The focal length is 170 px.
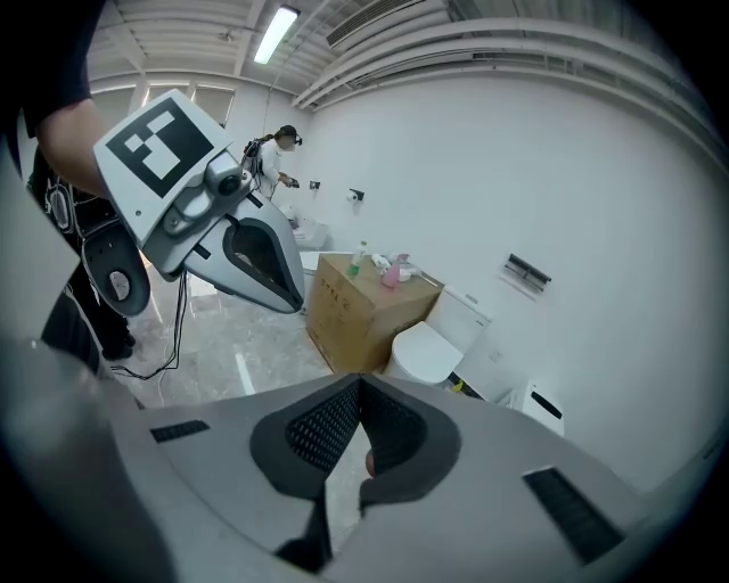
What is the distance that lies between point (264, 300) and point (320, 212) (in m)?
2.742

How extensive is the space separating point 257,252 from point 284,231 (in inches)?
1.38

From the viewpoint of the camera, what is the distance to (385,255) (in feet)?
4.461

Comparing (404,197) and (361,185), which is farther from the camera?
(361,185)

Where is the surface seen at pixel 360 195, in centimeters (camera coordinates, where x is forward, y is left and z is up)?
(184.6, 2.2, 110.5)

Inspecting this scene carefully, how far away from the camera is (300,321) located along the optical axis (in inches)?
55.35

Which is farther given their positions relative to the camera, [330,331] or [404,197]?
[404,197]

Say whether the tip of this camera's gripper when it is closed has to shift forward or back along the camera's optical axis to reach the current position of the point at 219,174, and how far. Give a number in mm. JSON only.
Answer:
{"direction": "back", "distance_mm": 23}

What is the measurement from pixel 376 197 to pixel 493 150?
116.5 centimetres

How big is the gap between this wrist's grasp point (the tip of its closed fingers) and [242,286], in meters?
0.106

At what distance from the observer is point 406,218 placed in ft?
4.866

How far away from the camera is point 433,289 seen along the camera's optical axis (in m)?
1.162

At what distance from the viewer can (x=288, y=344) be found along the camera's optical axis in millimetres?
1183

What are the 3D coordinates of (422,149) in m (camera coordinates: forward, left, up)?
(1.245, -0.533, 1.263)

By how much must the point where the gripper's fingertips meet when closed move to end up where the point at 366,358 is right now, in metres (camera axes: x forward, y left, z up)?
(0.854, -0.029, -0.340)

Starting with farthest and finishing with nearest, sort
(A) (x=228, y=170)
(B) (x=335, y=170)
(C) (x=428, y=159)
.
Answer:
1. (B) (x=335, y=170)
2. (C) (x=428, y=159)
3. (A) (x=228, y=170)

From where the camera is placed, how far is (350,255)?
119.0 cm

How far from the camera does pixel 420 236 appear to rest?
140.2cm

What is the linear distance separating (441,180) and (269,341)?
72.13 inches

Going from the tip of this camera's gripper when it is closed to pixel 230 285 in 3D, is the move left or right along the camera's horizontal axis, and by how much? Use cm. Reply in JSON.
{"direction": "left", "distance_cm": 9.4}

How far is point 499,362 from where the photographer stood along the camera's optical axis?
1018 mm

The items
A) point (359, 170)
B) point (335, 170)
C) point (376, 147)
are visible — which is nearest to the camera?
point (376, 147)

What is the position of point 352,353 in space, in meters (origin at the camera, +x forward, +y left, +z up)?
(0.893, 0.053, -0.339)

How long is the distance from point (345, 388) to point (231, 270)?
0.387 ft

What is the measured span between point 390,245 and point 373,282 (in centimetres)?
83.7

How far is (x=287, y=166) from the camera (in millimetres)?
2867

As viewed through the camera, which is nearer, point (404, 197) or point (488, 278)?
point (488, 278)
